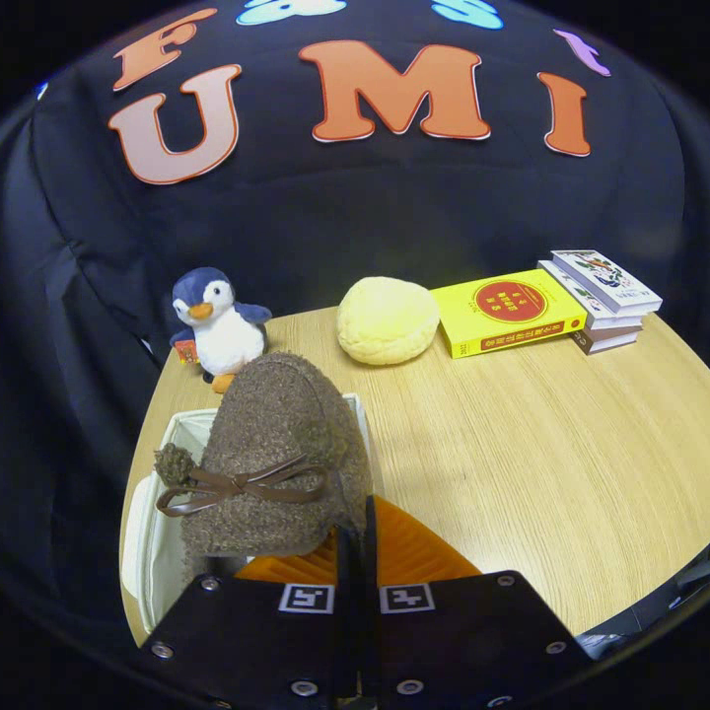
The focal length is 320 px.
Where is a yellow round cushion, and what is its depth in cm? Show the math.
Location: (388, 319)
Opposite edges: (336, 315), (436, 329)
Size in pixels = sqrt((436 - 336)^2 + (329 - 315)^2) = 101 px
True size: about 15.5 cm
Distance from the camera = focal length * true size / size in pixels = 320 * 15.5 / 101 = 49.1 cm
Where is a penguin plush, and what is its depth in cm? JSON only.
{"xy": [217, 325], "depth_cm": 47.1}
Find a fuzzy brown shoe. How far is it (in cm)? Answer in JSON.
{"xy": [276, 454], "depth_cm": 12.4}
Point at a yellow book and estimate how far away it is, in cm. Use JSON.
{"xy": [508, 311], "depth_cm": 51.6}
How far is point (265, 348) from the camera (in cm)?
58.9
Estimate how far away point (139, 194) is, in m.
0.499
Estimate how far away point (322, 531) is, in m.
0.103
